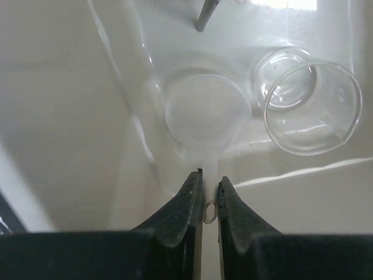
please estimate depth for the frosted funnel @ (208, 115)
Report lengths in cm.

It's roughly 23.7 centimetres from the lens.

Work out how far the spot at pixel (92, 14) is from the camera's viewpoint. Report lengths in cm.

Approximately 17.4 centimetres.

Tell me how far into the scene the spot at pixel (348, 199) sits, measured from the camera. Report lengths in cm.

That's 17.5 centimetres.

quick q: the spot at pixel (100, 19) under 10 centimetres from the cam? Yes or no?

No.

If I'm looking through this camera, how far away is the spot at pixel (147, 245) in cm?

About 3.5 centimetres from the camera.

